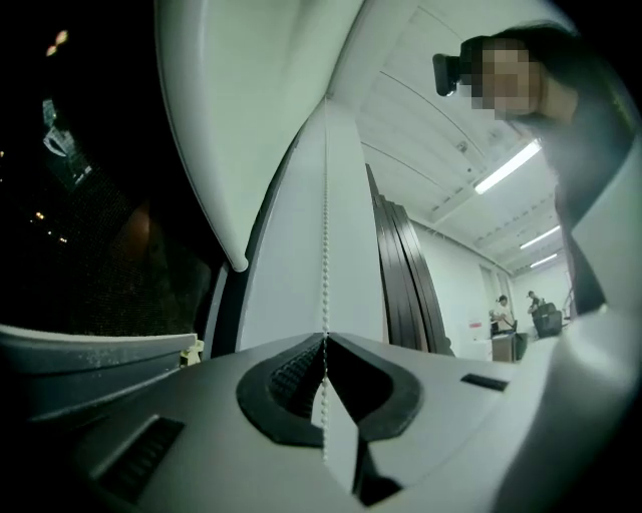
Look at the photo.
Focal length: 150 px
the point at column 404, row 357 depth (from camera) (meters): 0.062
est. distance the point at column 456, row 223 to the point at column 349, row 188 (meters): 3.015
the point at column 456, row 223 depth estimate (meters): 2.178
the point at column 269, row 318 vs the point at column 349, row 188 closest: point at column 269, row 318
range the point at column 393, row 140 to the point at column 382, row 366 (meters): 1.816
